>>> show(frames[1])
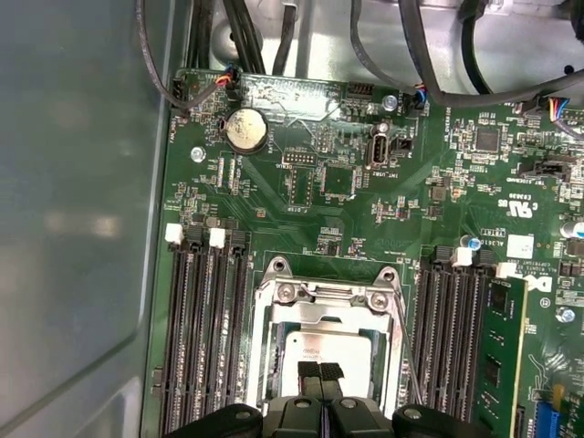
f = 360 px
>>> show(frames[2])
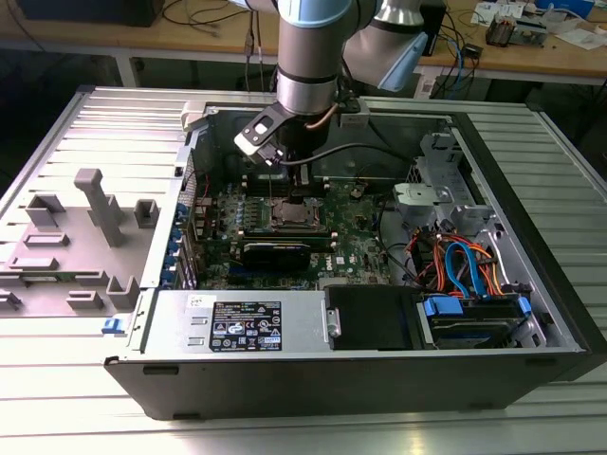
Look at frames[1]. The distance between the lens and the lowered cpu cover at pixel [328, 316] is 17.6 centimetres.
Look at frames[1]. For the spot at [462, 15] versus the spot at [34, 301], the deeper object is the spot at [462, 15].
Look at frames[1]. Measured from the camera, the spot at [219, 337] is 18.1 centimetres away.
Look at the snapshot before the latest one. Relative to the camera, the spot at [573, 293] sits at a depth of 18.4 centimetres.
